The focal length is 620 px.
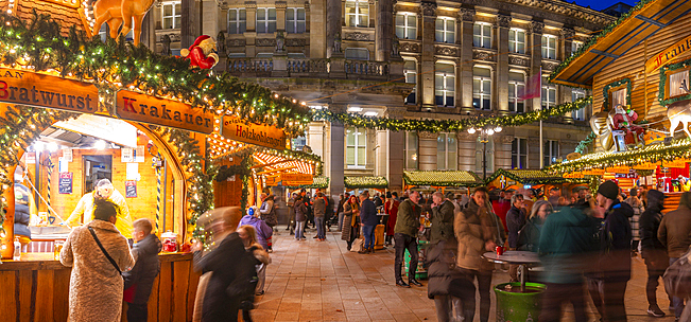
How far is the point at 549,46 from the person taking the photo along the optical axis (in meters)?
37.8

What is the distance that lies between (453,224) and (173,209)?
4.39m

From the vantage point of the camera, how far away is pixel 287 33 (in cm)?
3325

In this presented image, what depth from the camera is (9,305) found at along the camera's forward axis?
6556mm

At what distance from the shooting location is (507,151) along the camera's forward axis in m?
35.9

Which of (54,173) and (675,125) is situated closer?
(54,173)

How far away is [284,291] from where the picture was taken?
10.9 meters

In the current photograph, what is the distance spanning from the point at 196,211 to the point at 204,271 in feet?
10.6

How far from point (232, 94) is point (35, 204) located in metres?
4.94

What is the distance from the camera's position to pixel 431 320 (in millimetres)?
8327

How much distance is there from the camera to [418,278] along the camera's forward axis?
11998 millimetres

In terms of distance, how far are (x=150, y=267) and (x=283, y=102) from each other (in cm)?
522

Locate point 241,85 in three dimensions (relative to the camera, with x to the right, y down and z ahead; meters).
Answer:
(-1.57, -1.17, 9.74)

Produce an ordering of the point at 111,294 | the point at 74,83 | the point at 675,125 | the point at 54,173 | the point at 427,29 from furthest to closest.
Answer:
the point at 427,29 > the point at 675,125 > the point at 54,173 > the point at 74,83 > the point at 111,294

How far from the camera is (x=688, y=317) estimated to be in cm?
328

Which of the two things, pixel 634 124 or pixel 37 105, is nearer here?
pixel 37 105

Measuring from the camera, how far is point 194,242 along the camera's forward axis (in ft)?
29.8

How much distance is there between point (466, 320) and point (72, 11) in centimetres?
619

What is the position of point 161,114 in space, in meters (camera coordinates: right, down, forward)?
(-2.28, -0.59, 8.07)

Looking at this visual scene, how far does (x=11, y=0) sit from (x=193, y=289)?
403 cm

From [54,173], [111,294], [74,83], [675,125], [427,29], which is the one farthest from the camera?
[427,29]

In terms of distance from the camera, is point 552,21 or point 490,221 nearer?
point 490,221

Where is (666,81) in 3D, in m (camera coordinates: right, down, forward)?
(9.96, -2.48, 18.34)
